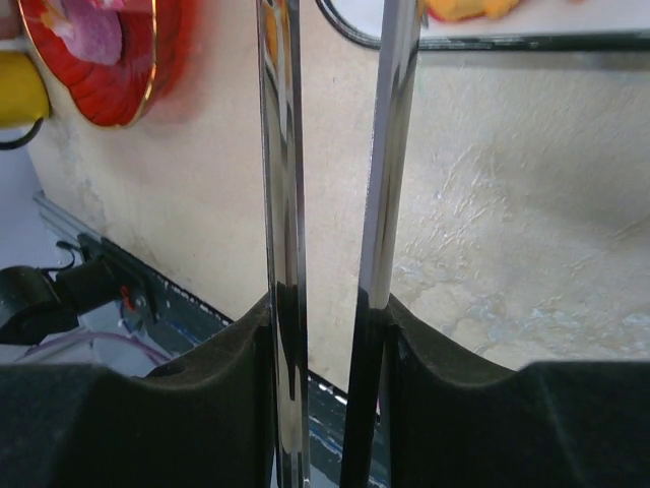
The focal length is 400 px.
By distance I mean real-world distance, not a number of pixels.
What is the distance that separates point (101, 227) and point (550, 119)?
56.1 cm

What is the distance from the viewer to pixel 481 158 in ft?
0.562

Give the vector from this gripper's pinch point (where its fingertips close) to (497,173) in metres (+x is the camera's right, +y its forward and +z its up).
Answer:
(0.072, 0.020, 0.048)

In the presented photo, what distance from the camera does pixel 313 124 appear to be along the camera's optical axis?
22.5 centimetres

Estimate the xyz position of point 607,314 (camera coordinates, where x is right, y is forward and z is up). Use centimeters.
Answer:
(11.4, 16.2, -2.7)

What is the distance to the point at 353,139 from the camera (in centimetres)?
21.1

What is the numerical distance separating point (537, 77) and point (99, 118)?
1.070ft

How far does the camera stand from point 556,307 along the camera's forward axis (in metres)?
0.175

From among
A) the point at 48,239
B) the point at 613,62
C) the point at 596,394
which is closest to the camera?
the point at 596,394

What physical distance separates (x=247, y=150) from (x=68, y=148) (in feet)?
1.210

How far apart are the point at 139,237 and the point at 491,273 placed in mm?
407

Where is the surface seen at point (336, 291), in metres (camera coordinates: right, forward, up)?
(0.003, 0.269, -0.028)

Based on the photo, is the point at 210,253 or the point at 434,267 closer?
the point at 434,267

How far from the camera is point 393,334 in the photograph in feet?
0.315

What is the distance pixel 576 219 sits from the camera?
15.6 centimetres

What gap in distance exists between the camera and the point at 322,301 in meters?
0.284

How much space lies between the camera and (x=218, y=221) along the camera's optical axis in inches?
13.13

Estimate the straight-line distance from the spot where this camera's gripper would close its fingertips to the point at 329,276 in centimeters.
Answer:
11.8

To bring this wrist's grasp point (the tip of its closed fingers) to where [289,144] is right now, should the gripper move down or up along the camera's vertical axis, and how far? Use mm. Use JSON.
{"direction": "up", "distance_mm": 40}

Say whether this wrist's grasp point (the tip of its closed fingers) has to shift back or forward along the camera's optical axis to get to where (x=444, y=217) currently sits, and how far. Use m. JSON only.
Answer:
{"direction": "forward", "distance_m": 0.045}

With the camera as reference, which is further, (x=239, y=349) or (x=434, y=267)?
(x=434, y=267)

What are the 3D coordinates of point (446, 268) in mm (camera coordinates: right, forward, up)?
(59, 205, -10)

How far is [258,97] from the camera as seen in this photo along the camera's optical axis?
9.66 inches

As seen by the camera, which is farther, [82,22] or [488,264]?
[82,22]

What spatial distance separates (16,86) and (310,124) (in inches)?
16.82

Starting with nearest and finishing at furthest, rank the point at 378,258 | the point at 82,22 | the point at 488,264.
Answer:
the point at 378,258
the point at 488,264
the point at 82,22
